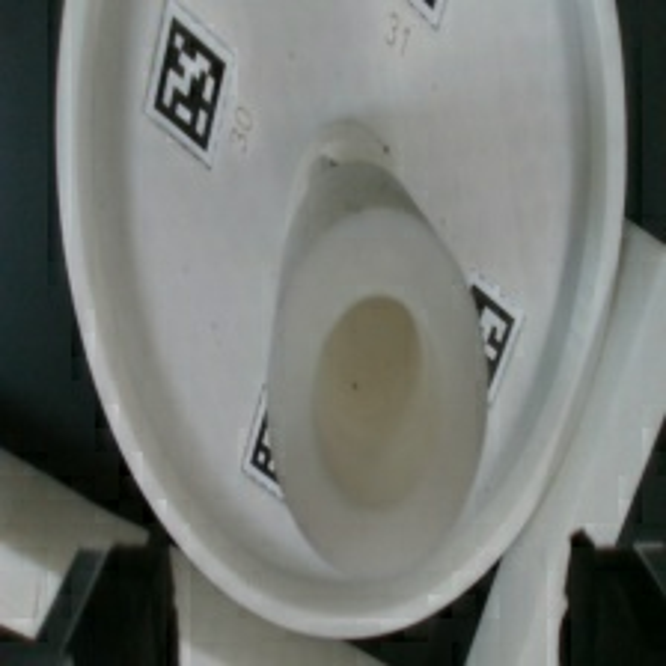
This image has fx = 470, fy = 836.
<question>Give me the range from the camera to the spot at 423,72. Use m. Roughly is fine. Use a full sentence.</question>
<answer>The range from the camera to the spot at 423,72 is 0.17 meters.</answer>
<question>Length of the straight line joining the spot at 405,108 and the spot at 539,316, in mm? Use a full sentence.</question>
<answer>The segment joining the spot at 405,108 and the spot at 539,316 has a length of 73 millimeters.</answer>
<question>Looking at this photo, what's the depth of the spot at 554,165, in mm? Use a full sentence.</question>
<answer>Looking through the camera, the spot at 554,165 is about 178 millimeters away.</answer>
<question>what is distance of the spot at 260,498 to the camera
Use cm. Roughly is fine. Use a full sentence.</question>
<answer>The depth of the spot at 260,498 is 20 centimeters.</answer>
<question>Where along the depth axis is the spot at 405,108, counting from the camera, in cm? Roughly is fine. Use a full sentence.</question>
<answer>From the lens, the spot at 405,108 is about 17 centimeters away.</answer>
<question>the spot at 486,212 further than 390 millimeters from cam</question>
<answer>Nope.</answer>
